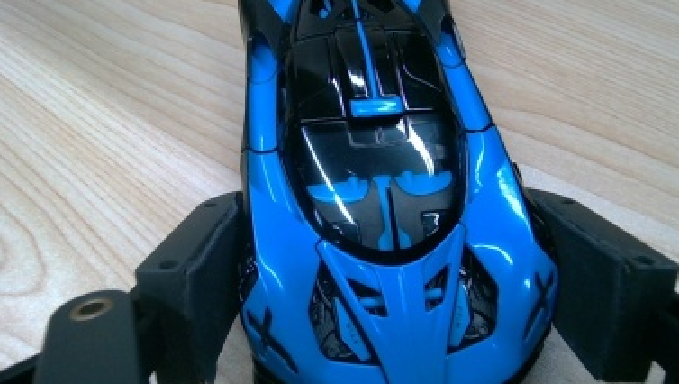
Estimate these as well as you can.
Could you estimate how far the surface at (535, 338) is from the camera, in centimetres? Roughly 7 centimetres
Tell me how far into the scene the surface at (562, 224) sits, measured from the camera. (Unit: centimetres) Roughly 7 centimetres
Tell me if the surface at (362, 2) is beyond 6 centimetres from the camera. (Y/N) Y
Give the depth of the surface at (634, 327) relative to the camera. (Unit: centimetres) Roughly 6 centimetres
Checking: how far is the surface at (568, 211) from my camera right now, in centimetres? Roughly 8 centimetres
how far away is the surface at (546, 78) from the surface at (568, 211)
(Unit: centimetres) Roughly 8 centimetres
